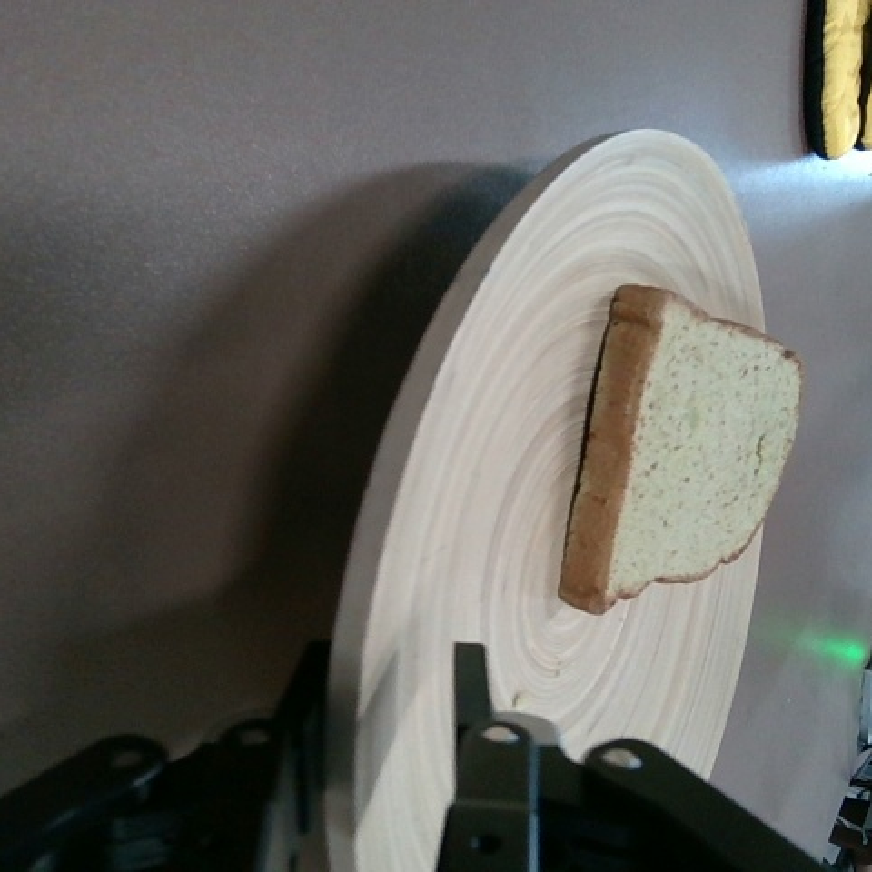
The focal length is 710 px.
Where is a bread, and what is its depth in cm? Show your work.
Pixel: (698, 395)
Edge pixels: (660, 580), (713, 318)
Span in the image = sqrt((713 - 660)^2 + (580 - 318)^2) = 267 px
Real span ≈ 10.1 cm
Distance from the camera = focal length * real span / span in the image = 710 * 10.1 / 267 = 26.9 cm
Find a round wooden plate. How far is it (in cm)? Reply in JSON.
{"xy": [456, 553], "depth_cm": 18.0}
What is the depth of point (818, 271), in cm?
55.4
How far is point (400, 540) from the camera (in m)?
0.134
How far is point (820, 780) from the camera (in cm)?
83.8
